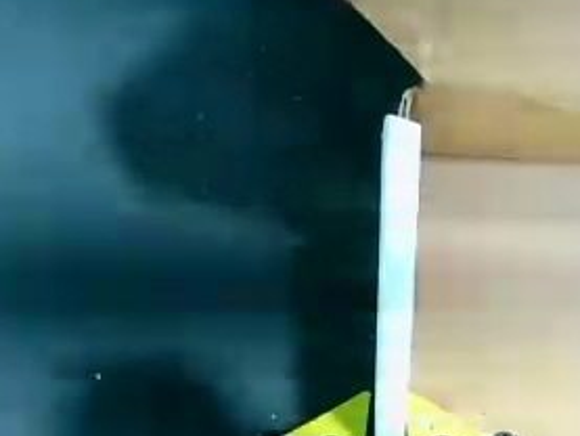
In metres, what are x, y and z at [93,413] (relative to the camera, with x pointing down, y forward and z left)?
(0.062, 0.127, 0.069)

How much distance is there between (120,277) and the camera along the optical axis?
0.124m

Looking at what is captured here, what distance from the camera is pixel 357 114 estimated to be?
11.1cm

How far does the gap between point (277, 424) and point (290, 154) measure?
7.4cm

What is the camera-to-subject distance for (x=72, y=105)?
0.129m

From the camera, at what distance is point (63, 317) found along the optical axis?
12.9 cm

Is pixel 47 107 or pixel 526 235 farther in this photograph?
pixel 47 107

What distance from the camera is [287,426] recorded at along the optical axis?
0.372ft

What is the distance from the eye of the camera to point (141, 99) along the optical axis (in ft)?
0.406

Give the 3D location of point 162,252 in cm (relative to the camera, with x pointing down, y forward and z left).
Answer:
(0.9, 12.1, 3.6)

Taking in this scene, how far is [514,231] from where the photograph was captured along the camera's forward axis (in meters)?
0.104

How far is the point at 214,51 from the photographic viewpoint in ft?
0.393

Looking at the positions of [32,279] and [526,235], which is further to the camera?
[32,279]

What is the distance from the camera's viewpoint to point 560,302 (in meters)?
0.100

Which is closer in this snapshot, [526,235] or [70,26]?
[526,235]

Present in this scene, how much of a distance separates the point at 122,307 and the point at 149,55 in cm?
7.4

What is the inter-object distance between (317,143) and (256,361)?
2.36 inches

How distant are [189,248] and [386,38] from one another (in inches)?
3.04

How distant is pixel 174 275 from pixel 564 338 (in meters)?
0.109

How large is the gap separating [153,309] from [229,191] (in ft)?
0.132

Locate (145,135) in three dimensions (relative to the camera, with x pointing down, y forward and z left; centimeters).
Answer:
(-2.4, 12.3, 4.3)
